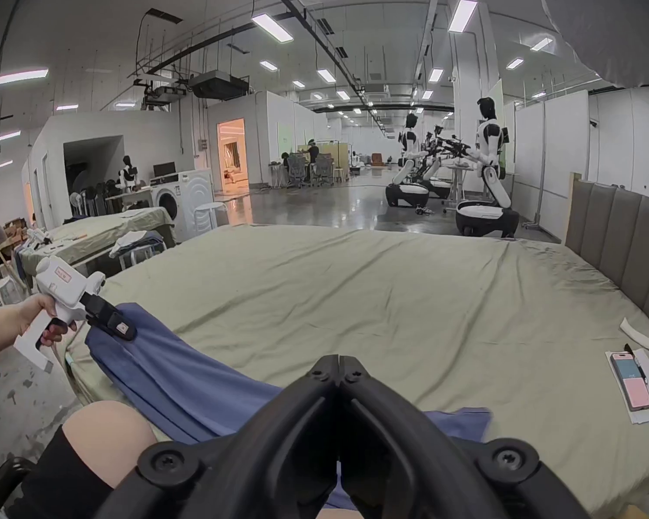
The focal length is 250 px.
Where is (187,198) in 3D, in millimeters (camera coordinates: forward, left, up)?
(2590, 1615, 706)

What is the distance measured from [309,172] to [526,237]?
603.2cm

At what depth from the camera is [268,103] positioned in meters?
6.634

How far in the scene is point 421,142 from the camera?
3.800 metres

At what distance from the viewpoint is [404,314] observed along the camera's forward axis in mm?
548

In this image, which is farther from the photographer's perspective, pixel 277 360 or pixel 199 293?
pixel 199 293

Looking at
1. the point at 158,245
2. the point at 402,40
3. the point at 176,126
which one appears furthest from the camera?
the point at 176,126

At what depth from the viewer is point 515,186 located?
10.697 ft

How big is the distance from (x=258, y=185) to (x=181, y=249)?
7.175 m

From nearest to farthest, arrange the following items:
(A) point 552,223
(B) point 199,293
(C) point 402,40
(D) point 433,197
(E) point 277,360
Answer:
(E) point 277,360 < (B) point 199,293 < (A) point 552,223 < (D) point 433,197 < (C) point 402,40

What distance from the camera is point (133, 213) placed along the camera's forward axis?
171.8 cm

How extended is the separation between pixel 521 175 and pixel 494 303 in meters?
3.978

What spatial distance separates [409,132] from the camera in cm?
346.7

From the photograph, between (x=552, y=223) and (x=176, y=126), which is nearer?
(x=552, y=223)

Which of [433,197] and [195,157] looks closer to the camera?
[433,197]

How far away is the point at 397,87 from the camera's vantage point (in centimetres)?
716.5

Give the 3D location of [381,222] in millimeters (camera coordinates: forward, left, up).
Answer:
(3281, -773, 503)

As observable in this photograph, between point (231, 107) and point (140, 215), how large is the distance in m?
7.118

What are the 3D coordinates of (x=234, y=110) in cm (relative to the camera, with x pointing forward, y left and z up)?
(685.9, 301.2, 486.4)

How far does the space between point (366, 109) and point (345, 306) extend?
336.84 inches

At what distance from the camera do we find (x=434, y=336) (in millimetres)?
463

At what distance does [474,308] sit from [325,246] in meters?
0.619

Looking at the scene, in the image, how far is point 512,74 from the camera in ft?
18.272
